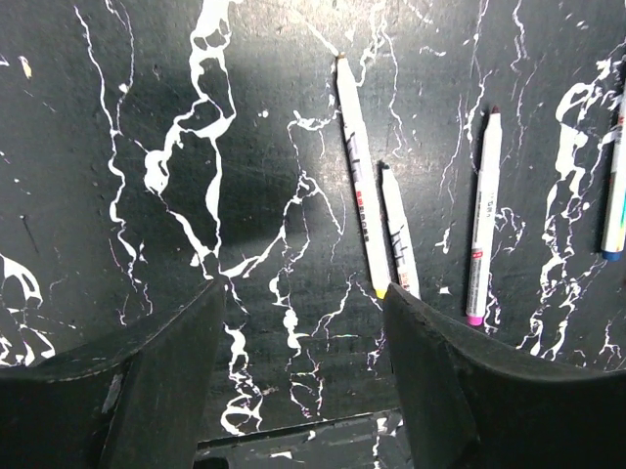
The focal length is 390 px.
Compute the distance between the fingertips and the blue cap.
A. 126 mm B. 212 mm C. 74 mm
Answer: B.
